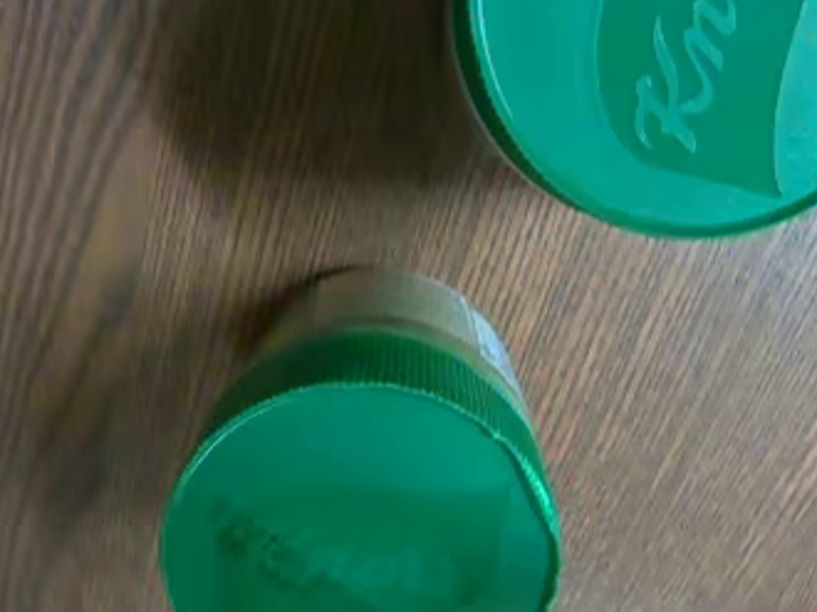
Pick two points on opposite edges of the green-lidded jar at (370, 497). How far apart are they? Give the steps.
Actual span ≈ 6.3 cm
Edges: (211, 417), (556, 590)
Span in the image = √((556 − 211)² + (590 − 417)²) = 386 px
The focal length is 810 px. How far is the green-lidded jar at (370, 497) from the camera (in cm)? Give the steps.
Distance from the camera = focal length × actual span / span in the image = 810 × 6.3 / 386 = 13.2 cm
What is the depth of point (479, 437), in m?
0.12
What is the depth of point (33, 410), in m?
0.21
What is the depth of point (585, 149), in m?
0.11
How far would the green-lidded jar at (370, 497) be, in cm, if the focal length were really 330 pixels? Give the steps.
Distance from the camera = focal length × actual span / span in the image = 330 × 6.3 / 386 = 5.4 cm
